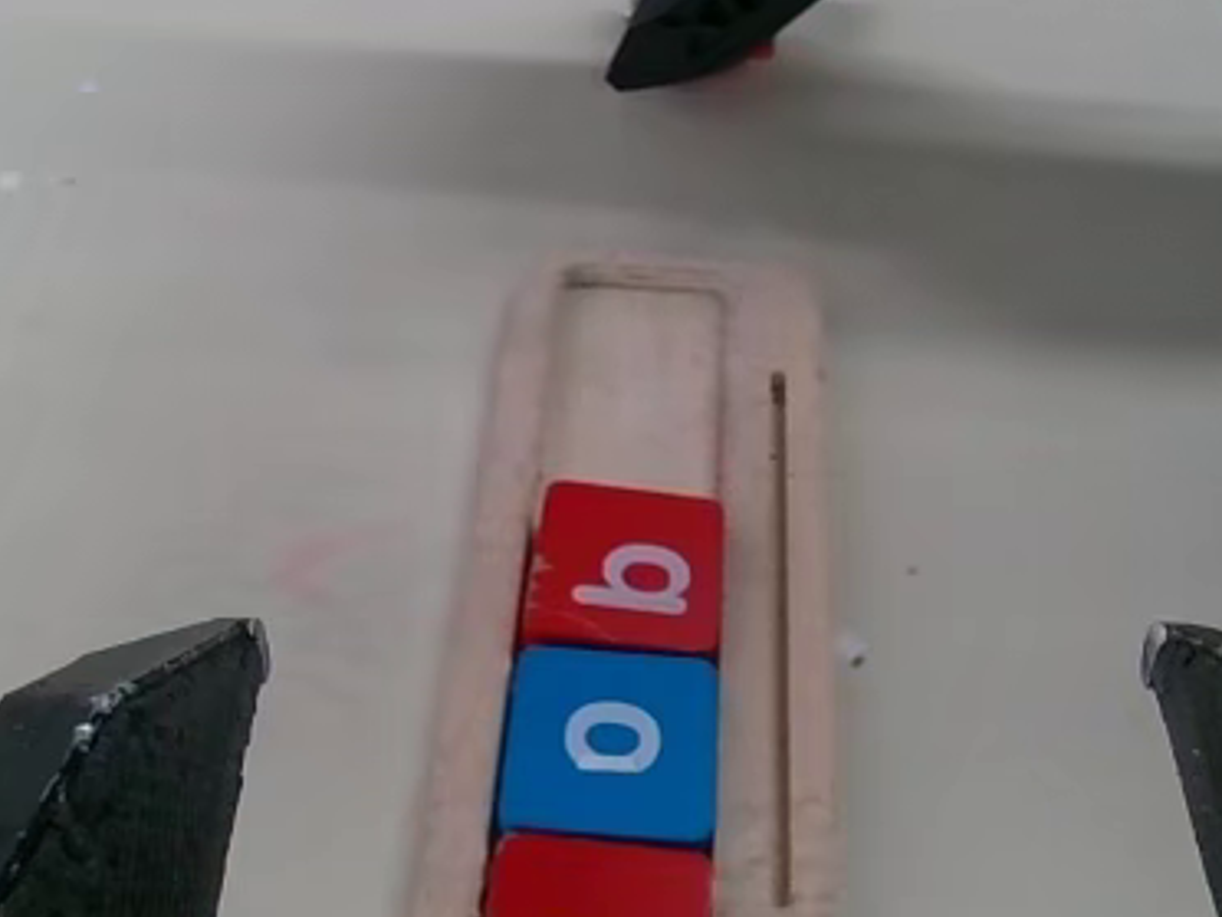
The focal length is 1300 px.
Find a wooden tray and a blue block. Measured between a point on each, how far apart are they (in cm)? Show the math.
Wooden tray: pixel (645, 369), depth ≈ 23.9 cm
Blue block: pixel (609, 731), depth ≈ 19.2 cm
Difference across the image ≈ 6.1 cm
Depth difference = 23.9 - 19.2 = 4.7 cm
Total distance = √(difference across the image² + depth difference²) = √(6.1² + 4.7²) = 7.7 cm
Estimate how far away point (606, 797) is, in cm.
18.6
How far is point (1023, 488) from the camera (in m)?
0.228
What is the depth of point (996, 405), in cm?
24.0
